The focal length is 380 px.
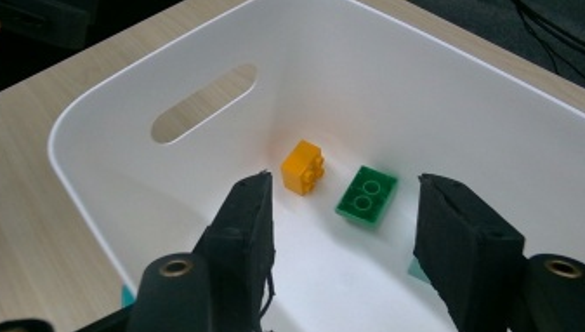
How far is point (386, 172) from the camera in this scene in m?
0.298

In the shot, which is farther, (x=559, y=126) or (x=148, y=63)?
(x=148, y=63)

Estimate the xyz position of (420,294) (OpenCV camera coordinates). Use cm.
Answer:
(9.1, 9.1, 26.0)

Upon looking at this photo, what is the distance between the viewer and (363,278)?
0.271m

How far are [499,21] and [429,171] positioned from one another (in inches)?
58.77

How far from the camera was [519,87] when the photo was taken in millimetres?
175

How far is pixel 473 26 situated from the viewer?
56.40 inches

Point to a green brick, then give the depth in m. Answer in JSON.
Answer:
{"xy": [367, 195], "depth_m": 0.282}

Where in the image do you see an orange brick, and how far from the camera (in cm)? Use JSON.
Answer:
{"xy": [306, 167], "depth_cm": 29.3}

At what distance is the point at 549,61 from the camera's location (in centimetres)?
129.2

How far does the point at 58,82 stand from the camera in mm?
435

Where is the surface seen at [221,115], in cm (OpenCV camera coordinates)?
(-4.9, -3.5, 26.6)

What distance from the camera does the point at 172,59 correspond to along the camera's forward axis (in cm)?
21.6

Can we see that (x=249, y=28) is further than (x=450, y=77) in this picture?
Yes

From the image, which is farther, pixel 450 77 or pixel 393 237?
pixel 393 237

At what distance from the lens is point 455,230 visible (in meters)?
0.076

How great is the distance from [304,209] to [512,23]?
4.993ft

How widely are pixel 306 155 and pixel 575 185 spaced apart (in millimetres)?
177

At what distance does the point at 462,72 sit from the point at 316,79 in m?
0.114
